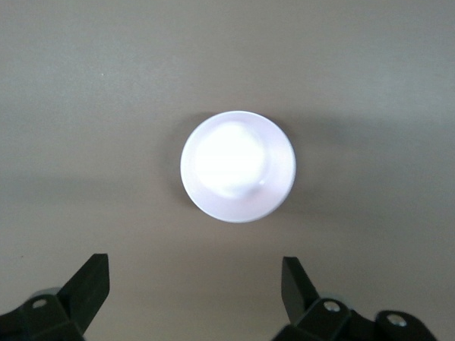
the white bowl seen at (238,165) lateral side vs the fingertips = right
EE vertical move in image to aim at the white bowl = up
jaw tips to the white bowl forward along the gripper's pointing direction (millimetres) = 191
